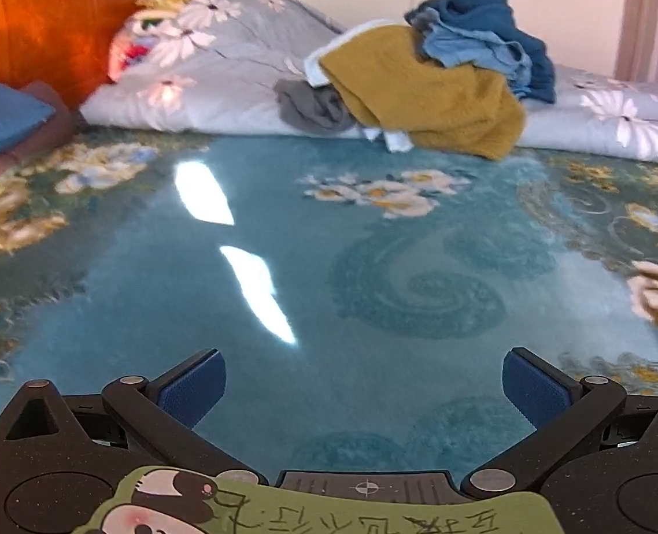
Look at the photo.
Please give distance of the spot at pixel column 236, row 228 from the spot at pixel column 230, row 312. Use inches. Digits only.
5.7
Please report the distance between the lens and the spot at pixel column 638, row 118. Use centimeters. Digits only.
71.6
